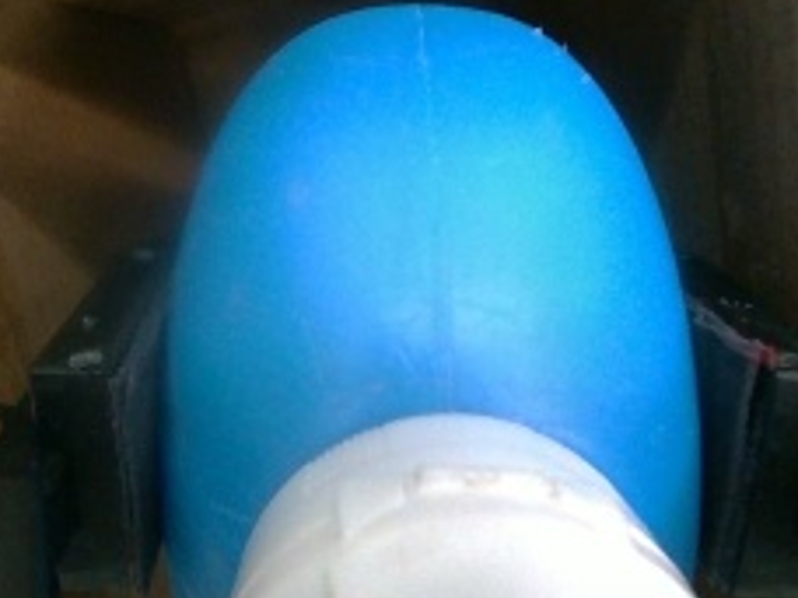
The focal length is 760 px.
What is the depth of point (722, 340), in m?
0.076
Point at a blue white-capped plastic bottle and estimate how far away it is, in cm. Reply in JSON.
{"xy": [428, 386], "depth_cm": 6.9}
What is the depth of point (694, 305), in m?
0.082
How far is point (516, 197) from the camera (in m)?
0.074
